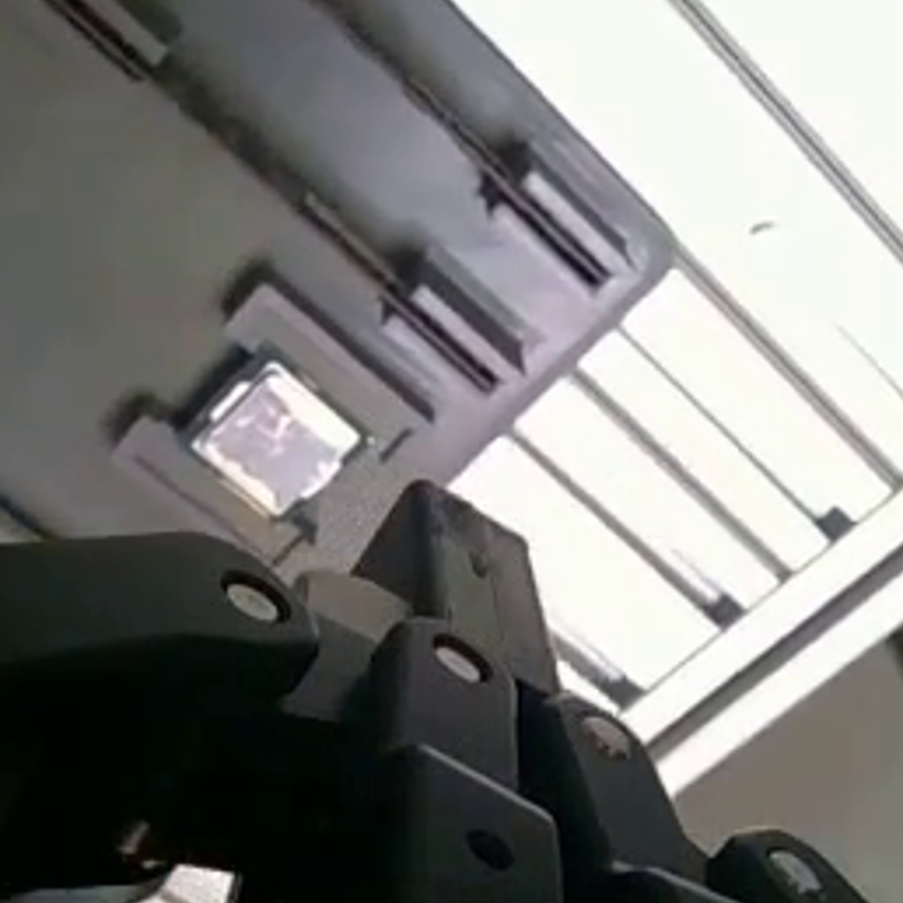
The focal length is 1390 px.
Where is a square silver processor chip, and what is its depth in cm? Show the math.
Pixel: (274, 439)
Opposite edges: (222, 392), (323, 484)
Apparent span = sqrt((323 - 222)^2 + (484 - 392)^2) = 137 px
Real span: about 3.5 cm
Distance = focal length * real span / apparent span = 1390 * 3.5 / 137 = 35.5 cm
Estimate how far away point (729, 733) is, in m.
0.419
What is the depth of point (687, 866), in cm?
11.0
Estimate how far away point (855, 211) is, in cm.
34.2
